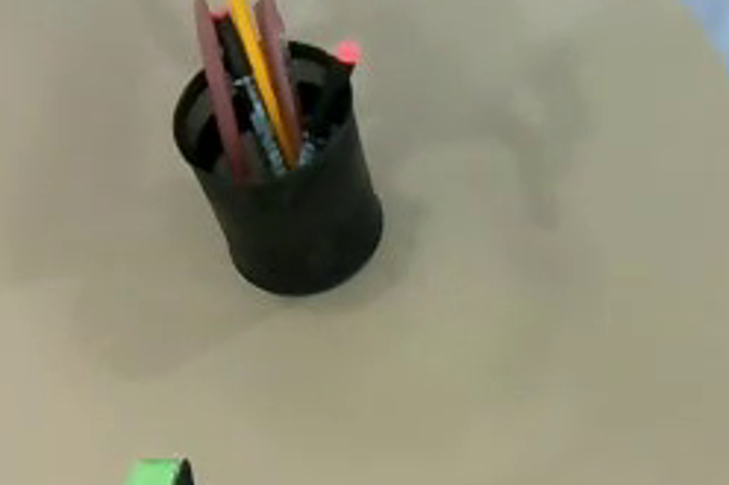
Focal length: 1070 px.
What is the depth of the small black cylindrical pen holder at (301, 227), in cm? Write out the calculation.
True size ≈ 7.2 cm
Opposite edges: (211, 199), (361, 148)
Apparent size = sqrt((361 - 211)^2 + (199 - 148)^2) = 158 px
Depth = focal length * true size / apparent size = 1070 * 7.2 / 158 = 48.8 cm
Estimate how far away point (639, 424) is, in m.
0.473
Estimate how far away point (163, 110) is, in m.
0.607
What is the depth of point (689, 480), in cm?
45.6
